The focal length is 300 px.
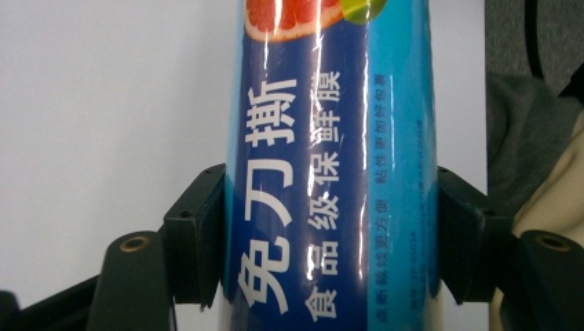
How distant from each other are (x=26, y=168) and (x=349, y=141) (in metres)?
0.251

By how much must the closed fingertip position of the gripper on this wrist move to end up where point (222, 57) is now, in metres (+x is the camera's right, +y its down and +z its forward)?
(-0.061, -0.088, 0.108)

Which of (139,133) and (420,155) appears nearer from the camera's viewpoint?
(420,155)

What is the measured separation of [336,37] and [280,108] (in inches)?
0.83

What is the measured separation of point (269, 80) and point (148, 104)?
176 millimetres

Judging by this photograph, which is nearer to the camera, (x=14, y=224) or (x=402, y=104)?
(x=402, y=104)

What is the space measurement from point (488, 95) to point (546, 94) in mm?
36

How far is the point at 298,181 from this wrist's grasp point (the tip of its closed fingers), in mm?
46

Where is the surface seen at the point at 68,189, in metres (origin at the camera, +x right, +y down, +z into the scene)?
(-0.155, 0.016, 0.205)

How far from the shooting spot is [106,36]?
242mm

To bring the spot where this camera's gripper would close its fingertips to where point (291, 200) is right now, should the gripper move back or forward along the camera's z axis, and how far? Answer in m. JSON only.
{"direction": "back", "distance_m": 0.046}

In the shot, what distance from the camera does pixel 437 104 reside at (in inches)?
7.53

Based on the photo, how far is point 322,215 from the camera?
6.6 cm

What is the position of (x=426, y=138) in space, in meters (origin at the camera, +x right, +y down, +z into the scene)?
(0.032, -0.007, 0.072)

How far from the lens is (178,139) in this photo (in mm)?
206

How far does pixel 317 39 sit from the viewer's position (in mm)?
71

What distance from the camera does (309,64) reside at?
71mm

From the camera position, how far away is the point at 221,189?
86 millimetres

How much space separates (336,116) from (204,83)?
173mm

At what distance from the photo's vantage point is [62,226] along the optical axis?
197mm

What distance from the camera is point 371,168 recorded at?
0.218 ft

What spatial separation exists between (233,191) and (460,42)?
20.0 centimetres

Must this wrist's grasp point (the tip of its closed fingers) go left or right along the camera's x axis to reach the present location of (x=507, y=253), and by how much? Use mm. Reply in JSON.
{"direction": "right", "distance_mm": 41}

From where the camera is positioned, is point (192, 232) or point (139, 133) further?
point (139, 133)

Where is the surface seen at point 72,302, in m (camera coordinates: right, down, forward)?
(-0.046, 0.029, 0.062)
